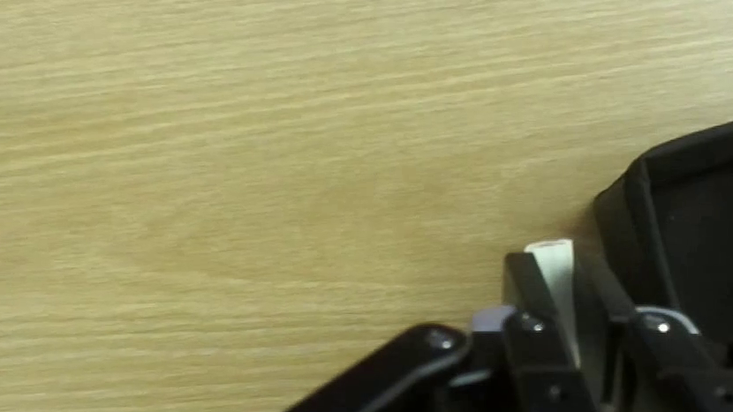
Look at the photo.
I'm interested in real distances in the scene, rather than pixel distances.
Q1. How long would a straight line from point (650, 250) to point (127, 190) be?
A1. Approx. 0.219 m

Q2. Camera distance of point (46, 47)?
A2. Approx. 0.317 m

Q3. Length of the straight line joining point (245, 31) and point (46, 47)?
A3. Approx. 0.092 m

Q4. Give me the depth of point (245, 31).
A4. Approx. 0.303 m

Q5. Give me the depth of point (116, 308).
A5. Approx. 0.289 m

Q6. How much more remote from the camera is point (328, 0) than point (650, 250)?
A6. Approx. 0.101 m

